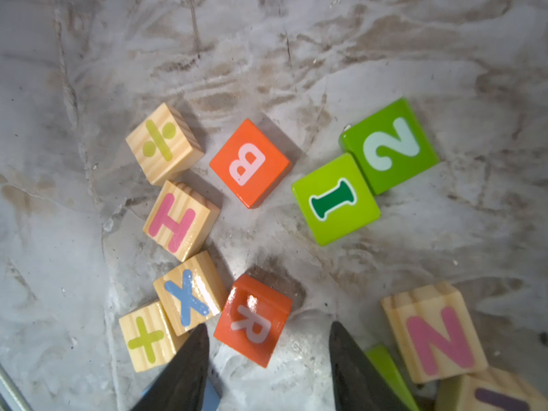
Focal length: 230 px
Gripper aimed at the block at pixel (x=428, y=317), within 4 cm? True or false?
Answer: false
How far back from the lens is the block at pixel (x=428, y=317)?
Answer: 9.5 cm
